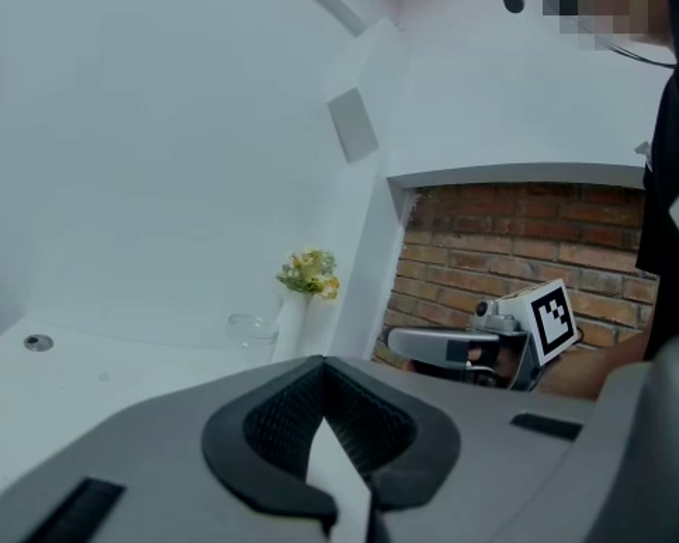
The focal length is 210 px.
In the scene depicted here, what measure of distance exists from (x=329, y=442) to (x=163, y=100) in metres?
0.83

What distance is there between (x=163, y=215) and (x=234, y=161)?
0.23m

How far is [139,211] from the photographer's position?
349 millimetres

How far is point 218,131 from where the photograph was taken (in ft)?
1.39

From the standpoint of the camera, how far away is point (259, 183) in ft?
1.75

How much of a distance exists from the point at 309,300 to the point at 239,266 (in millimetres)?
215

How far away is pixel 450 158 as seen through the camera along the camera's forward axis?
0.51m

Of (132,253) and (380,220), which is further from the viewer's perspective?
(380,220)

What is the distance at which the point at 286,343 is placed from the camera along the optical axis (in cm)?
52.3

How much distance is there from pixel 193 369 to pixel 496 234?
34.58 inches

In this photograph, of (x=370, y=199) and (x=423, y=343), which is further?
(x=370, y=199)

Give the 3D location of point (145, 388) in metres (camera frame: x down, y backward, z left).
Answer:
(0.242, -0.296, 0.377)

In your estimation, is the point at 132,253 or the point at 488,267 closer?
the point at 132,253

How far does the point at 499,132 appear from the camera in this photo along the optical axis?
0.42 metres

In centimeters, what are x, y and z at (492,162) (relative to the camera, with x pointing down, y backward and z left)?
(-26.5, -43.2, -38.8)

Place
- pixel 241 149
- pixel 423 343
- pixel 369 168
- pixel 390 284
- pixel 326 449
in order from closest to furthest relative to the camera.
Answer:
pixel 423 343
pixel 326 449
pixel 241 149
pixel 369 168
pixel 390 284

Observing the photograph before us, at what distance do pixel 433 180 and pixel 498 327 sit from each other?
1.831 ft

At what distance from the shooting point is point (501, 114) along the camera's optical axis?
0.41m

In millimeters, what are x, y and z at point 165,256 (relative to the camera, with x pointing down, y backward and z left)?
(-30, -408, 410)

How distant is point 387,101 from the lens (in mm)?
611

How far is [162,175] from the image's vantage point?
36.5 centimetres

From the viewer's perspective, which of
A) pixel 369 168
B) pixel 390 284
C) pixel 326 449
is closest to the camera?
pixel 326 449

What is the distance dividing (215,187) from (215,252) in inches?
6.55
